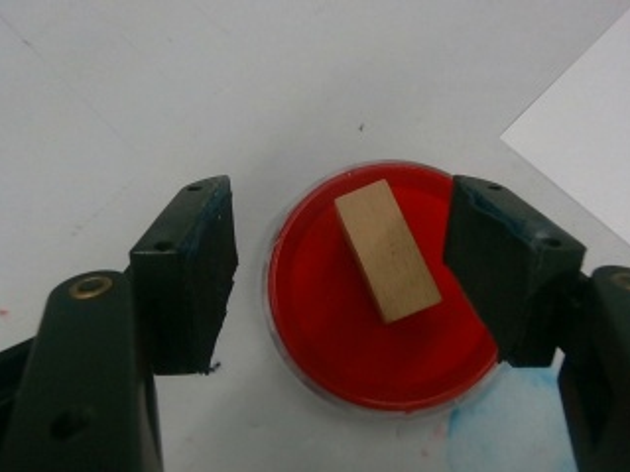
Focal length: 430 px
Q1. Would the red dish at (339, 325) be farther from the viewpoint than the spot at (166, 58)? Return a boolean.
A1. false

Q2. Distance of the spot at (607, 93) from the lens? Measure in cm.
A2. The spot at (607, 93) sits about 15.3 cm away.

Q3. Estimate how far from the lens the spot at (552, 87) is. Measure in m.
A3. Approximately 0.156 m.

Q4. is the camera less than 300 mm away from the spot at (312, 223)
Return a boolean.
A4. true

